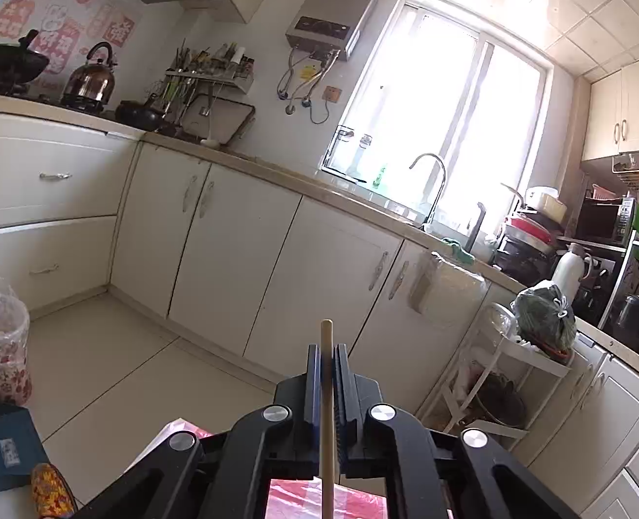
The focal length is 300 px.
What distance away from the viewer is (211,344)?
3.783 feet

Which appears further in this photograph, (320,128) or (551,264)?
(320,128)

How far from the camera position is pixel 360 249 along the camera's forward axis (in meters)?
1.014

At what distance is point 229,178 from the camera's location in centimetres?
103.1

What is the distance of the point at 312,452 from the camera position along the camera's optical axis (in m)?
0.067

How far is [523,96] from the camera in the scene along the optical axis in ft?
4.525

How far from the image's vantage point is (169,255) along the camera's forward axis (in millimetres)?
1107

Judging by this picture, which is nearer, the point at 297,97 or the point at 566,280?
the point at 566,280

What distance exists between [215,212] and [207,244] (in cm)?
12.4

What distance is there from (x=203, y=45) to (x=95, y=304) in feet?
5.195

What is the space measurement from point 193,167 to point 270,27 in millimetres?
1114

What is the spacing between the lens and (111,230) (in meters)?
1.087

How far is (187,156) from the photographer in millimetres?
1035

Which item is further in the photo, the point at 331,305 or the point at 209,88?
the point at 209,88

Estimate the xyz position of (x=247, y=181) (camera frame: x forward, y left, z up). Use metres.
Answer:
(1.026, 0.254, 0.280)

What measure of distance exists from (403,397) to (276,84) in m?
1.667

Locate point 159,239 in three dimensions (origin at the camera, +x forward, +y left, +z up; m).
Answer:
(1.103, 0.652, 0.088)
